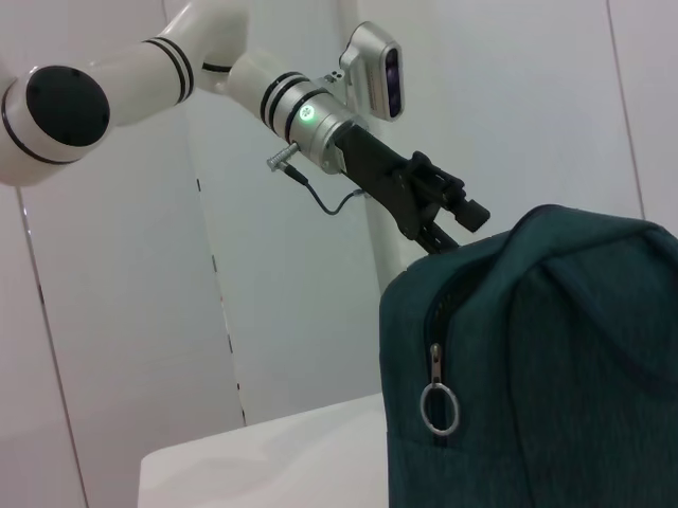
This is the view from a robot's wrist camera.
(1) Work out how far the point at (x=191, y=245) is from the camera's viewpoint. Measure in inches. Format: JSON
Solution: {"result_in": 59.5}
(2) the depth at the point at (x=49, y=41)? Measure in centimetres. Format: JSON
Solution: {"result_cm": 140.3}
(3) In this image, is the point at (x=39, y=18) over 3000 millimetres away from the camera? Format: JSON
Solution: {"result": false}
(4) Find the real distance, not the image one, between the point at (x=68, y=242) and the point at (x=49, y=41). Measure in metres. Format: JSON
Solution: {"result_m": 0.438}
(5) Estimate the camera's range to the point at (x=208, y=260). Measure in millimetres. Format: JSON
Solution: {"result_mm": 1522}
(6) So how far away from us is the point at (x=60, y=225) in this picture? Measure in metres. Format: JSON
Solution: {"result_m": 1.441}
